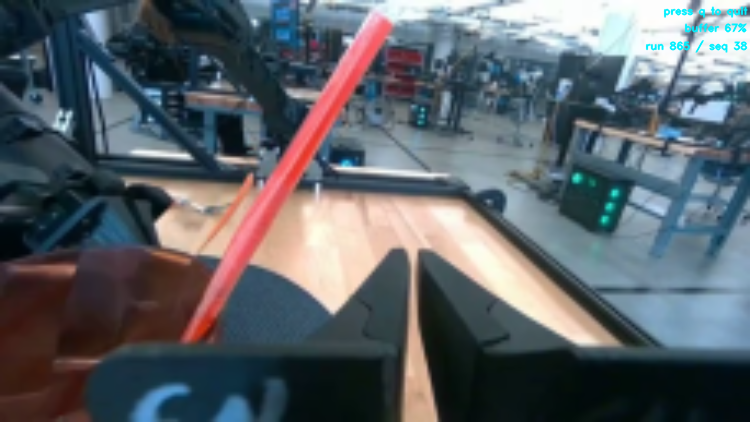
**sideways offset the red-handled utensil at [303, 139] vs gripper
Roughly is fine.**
Roughly 28 mm to the left for the red-handled utensil at [303, 139].

